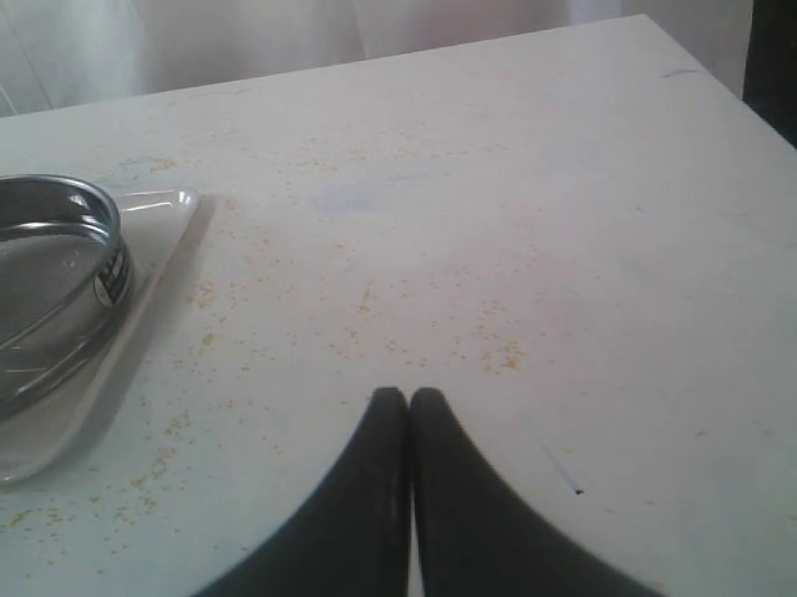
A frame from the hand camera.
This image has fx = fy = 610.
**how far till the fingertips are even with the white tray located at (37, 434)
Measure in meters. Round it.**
Around 0.18 m to go.

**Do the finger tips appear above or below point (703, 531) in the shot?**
The finger tips appear above point (703, 531) in the shot.

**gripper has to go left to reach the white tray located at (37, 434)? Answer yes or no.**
yes

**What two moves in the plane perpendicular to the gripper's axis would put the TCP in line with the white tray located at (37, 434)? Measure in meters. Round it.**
Move the gripper 0.19 m to the left and 0.12 m down.

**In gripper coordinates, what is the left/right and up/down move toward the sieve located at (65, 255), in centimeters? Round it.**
The alignment correction needed for the sieve located at (65, 255) in the gripper frame is 23 cm to the left and 7 cm down.

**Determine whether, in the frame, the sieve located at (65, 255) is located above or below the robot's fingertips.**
The sieve located at (65, 255) appears above the robot's fingertips in the frame.

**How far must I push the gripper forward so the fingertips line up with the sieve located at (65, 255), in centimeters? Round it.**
32 cm more.

